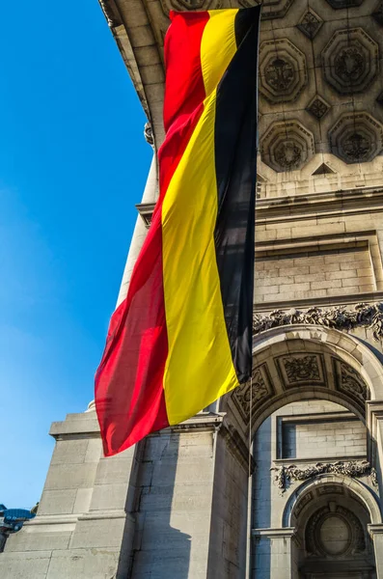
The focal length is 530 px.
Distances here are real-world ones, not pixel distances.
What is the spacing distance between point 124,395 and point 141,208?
25.8 ft

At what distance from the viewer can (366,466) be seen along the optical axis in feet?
71.3

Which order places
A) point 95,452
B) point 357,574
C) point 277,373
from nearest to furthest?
point 95,452, point 277,373, point 357,574

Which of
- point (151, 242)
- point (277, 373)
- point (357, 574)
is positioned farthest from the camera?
point (357, 574)

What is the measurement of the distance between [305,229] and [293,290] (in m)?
1.68

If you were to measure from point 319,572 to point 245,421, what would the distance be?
44.6 feet

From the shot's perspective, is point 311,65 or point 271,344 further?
point 311,65

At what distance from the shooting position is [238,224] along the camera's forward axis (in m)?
7.43

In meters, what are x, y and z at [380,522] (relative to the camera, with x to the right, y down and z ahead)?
(6.51, 8.02, 18.34)

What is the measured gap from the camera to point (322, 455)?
899 inches

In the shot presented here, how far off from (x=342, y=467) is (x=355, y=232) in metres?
13.1

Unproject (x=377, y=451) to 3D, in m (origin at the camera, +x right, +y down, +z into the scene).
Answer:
(3.50, 3.04, 10.02)

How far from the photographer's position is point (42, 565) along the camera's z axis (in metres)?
9.21

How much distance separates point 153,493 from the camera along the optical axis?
9883 millimetres

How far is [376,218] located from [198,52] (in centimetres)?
588

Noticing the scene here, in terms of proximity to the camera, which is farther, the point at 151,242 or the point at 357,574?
the point at 357,574

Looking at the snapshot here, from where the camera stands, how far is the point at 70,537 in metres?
9.44

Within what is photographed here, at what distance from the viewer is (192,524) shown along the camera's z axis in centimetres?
927

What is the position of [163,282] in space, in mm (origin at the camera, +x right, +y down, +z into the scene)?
(-385, -99, 7328)

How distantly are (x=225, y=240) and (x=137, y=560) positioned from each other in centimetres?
582

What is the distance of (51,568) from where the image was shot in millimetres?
9109

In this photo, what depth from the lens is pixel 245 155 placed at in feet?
26.1

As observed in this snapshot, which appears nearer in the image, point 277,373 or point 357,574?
point 277,373
